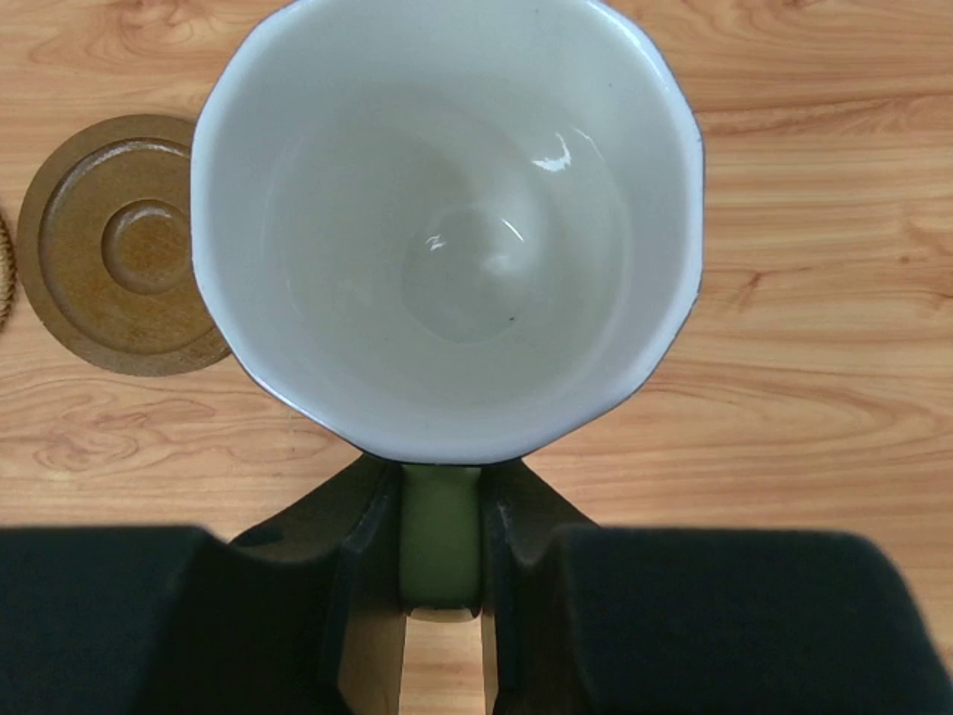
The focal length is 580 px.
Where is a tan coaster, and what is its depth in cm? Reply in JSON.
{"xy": [104, 239], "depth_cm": 24.3}
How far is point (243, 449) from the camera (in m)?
0.26
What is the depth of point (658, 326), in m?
0.09
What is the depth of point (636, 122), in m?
0.09
